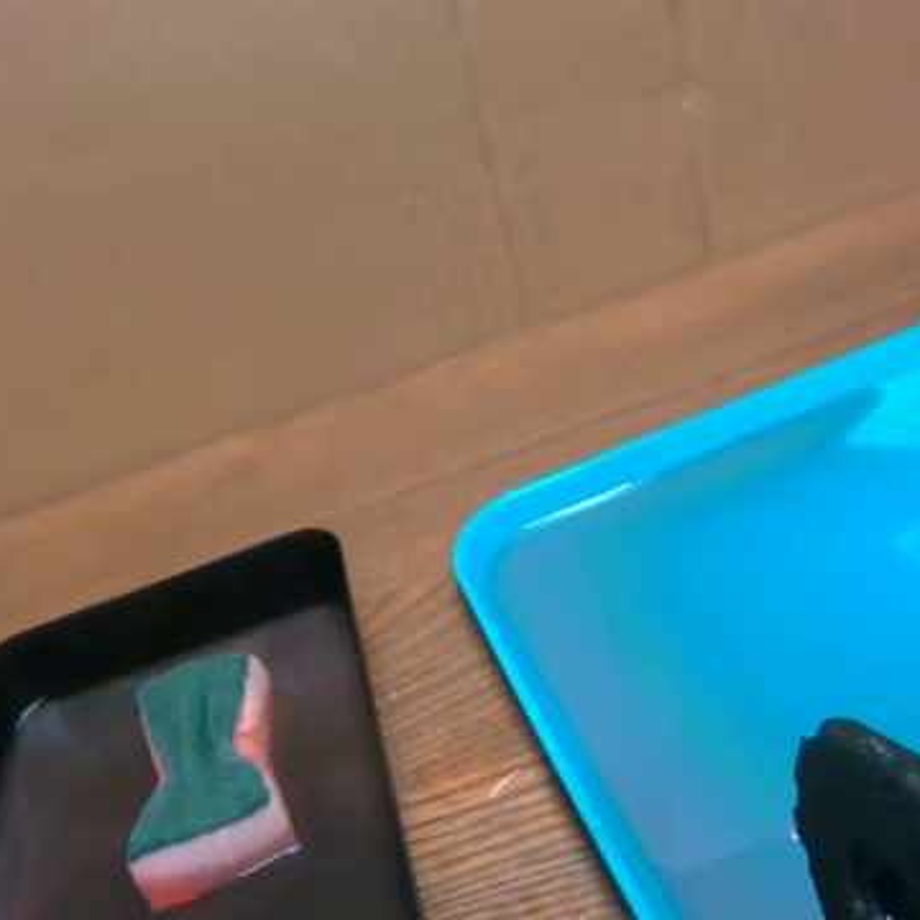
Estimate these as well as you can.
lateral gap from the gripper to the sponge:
Left 6.2 cm.
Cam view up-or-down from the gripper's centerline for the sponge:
Down.
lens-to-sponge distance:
27.7 cm.
